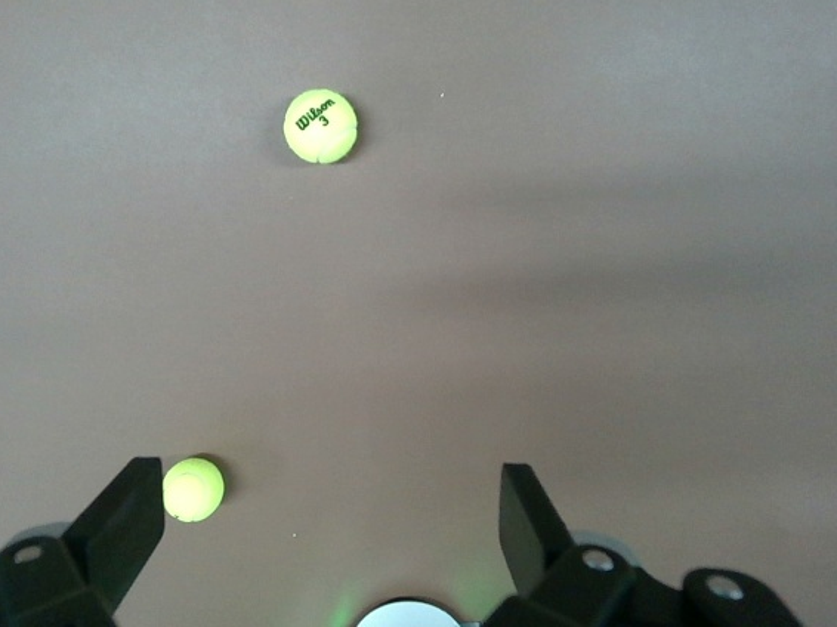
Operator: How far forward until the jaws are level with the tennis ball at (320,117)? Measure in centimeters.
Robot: 36.8 cm
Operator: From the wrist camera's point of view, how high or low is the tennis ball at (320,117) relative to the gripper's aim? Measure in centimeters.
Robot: up by 17.5 cm
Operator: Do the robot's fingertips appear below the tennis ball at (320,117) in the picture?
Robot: yes
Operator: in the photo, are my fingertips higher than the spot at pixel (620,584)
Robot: yes
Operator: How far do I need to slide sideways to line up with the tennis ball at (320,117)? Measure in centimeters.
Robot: left by 3.4 cm
